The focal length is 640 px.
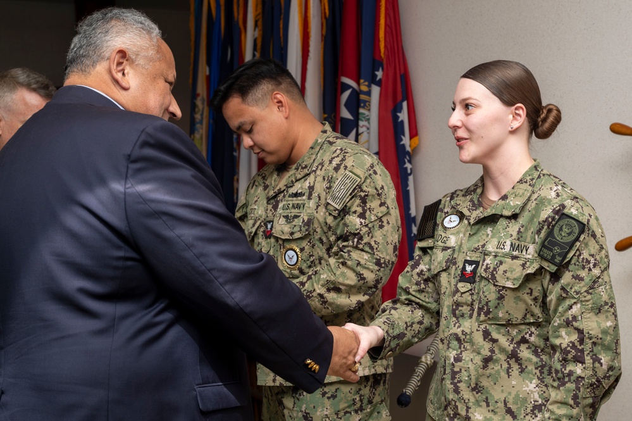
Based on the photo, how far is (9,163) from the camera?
49.8 inches

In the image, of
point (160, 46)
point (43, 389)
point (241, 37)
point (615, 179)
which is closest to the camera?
point (43, 389)

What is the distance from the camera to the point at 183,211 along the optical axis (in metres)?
1.18

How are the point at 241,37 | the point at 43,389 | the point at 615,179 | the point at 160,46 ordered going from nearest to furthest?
1. the point at 43,389
2. the point at 160,46
3. the point at 615,179
4. the point at 241,37

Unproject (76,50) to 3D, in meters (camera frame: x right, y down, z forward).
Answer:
(-0.55, -0.37, 1.48)

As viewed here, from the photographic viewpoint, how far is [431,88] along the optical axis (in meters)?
3.17

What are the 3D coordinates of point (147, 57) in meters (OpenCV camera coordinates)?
(-0.39, -0.35, 1.48)

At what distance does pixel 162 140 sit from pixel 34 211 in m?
0.27

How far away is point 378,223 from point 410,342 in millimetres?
429

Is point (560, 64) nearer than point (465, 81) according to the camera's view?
No

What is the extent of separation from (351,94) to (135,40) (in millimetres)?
1898

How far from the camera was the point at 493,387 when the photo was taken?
62.1 inches

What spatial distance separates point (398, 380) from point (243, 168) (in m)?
1.58

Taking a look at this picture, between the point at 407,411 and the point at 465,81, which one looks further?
the point at 407,411

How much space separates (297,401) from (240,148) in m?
2.11

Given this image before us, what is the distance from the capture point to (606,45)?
2406mm

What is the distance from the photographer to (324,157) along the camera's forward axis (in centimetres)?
221

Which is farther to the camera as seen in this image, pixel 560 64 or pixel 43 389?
pixel 560 64

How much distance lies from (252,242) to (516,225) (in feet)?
3.51

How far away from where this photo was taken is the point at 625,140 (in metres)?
2.34

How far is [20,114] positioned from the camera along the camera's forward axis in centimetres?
238

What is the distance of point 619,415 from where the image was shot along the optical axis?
2.37m

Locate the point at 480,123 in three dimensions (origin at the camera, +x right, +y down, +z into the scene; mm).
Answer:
(420, -223, 1640)
